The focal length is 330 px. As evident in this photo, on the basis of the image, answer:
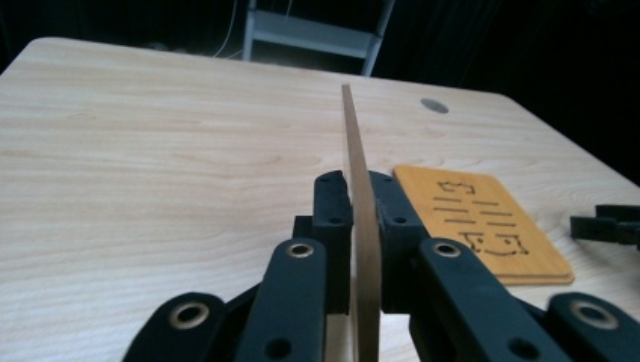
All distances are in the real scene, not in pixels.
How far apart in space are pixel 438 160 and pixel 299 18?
4.849 feet

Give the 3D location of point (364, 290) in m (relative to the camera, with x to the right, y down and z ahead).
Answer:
(0.010, 0.023, 0.069)

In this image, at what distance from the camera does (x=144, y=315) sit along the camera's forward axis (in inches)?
7.17

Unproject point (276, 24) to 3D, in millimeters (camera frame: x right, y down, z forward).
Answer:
(-205, -772, 1610)

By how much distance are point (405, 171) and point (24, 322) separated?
1.038ft

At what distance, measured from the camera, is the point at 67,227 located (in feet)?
0.695

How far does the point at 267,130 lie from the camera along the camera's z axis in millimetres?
358

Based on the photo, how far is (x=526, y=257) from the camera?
0.292 m

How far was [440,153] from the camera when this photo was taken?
1.376 ft

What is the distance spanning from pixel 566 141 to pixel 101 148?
69.7cm

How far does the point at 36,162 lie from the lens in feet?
0.807

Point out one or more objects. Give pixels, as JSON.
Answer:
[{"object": "board", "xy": [360, 227]}]

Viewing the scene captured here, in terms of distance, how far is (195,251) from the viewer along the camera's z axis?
22.2cm

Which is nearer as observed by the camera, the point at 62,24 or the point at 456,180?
the point at 456,180

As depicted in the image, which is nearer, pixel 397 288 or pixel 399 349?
pixel 397 288

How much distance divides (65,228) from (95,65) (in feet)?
0.800

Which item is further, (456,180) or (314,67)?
(314,67)

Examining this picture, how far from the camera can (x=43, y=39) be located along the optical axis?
38.3cm
